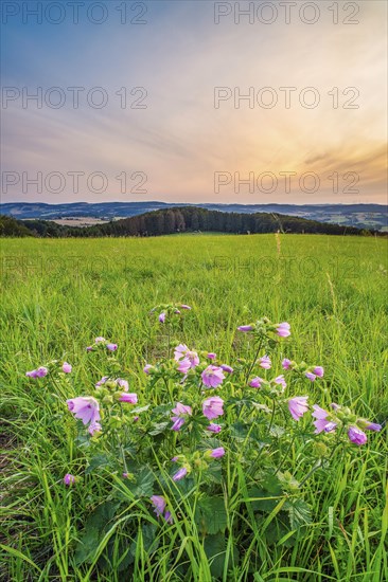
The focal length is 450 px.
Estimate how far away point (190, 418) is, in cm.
68.2
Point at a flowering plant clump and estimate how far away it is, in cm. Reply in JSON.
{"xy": [208, 435], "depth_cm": 75.9}
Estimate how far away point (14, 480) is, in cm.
87.3
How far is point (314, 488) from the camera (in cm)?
78.3
